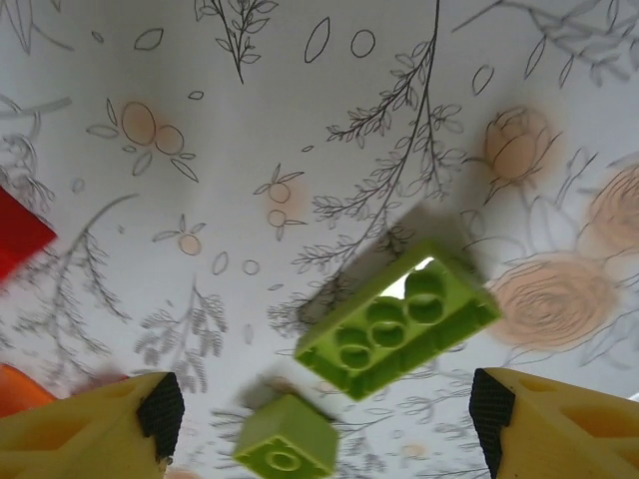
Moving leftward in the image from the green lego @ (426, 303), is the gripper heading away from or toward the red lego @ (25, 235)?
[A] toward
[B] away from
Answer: A
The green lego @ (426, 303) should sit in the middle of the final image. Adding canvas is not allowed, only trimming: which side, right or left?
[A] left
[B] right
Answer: A
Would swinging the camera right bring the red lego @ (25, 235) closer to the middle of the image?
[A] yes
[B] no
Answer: B
